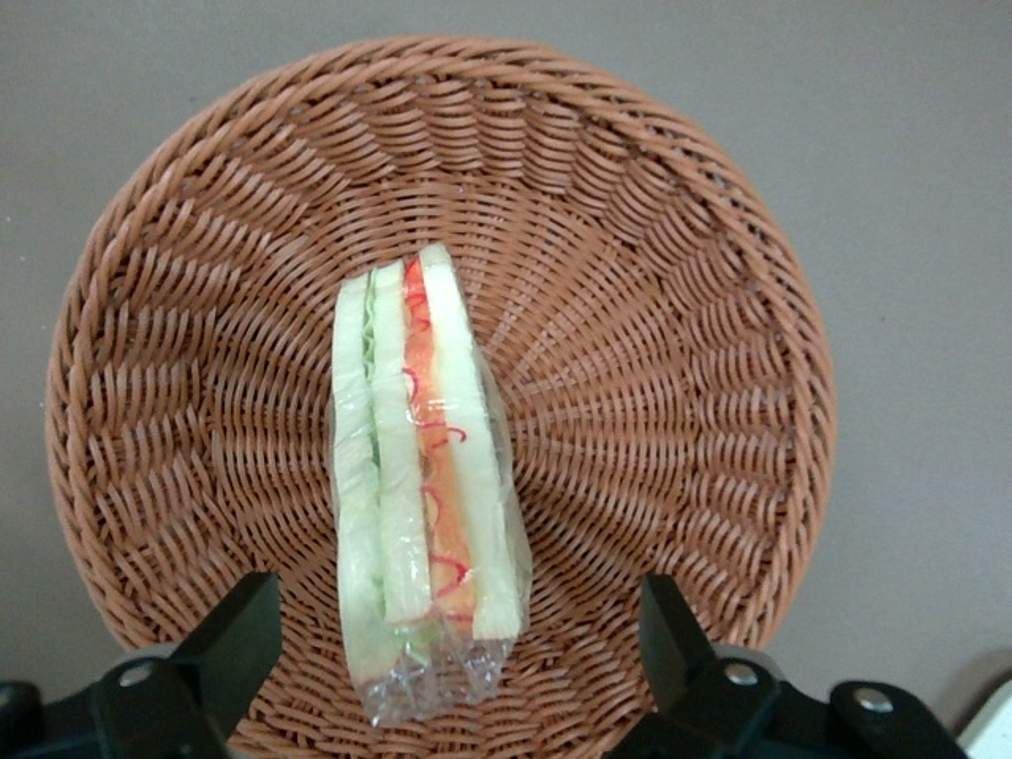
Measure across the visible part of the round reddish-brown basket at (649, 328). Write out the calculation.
Actual size ≈ 28.8 cm
Edge pixels: (49, 396), (832, 396)
Size in the image = 832 - 49 = 783 px
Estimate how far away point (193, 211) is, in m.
0.226
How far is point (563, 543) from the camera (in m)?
0.275
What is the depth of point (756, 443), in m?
0.245
